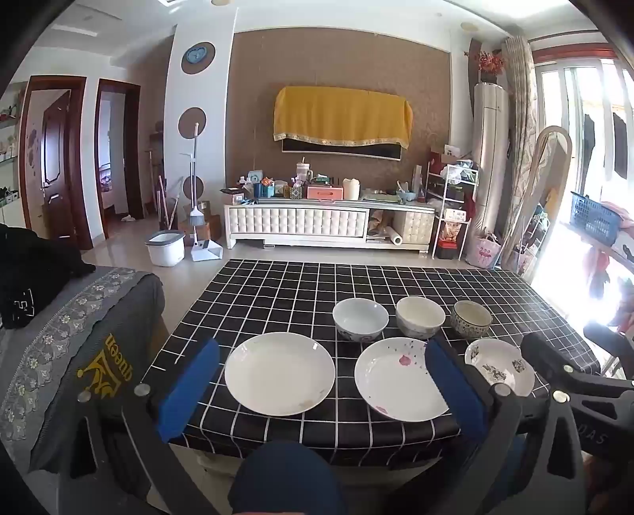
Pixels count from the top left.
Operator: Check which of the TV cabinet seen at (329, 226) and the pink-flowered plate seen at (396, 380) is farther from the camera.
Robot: TV cabinet
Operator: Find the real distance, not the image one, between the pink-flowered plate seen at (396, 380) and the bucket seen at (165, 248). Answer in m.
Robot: 1.743
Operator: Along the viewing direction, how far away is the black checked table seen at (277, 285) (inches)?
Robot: 26.3
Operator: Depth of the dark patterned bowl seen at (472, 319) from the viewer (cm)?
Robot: 46.2
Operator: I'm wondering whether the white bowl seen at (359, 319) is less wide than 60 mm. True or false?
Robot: False.
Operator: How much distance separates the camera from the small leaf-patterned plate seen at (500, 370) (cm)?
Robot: 36.9
